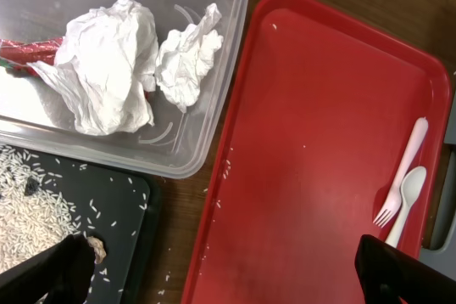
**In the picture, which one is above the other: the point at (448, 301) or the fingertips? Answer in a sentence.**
The fingertips appear above the point at (448, 301) in the picture.

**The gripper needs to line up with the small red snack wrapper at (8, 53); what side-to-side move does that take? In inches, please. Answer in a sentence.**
The left/right displacement of the small red snack wrapper at (8, 53) relative to the tool tip is 7.0 in to the left.

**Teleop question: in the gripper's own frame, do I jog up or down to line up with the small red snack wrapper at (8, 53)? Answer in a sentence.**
To aim directly at the small red snack wrapper at (8, 53), the end effector must shift, in its own frame, up.

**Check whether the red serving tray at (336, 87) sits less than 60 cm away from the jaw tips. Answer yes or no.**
Yes.

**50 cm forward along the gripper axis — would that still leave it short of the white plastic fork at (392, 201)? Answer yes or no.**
No.

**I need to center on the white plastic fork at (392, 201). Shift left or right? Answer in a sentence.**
Horizontally, the white plastic fork at (392, 201) is offset from the gripper to the right.

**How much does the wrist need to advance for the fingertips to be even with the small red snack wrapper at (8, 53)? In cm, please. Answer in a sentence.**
The approach-axis offset between the TCP and the small red snack wrapper at (8, 53) is 16.6 cm.

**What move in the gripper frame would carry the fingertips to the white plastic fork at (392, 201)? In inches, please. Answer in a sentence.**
In the end effector's own frame, reaching the white plastic fork at (392, 201) takes a move of 8.5 in to the right, 5.5 in down and 8.5 in forward.

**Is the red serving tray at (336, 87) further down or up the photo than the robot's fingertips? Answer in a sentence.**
In the photo, the red serving tray at (336, 87) appears further up.

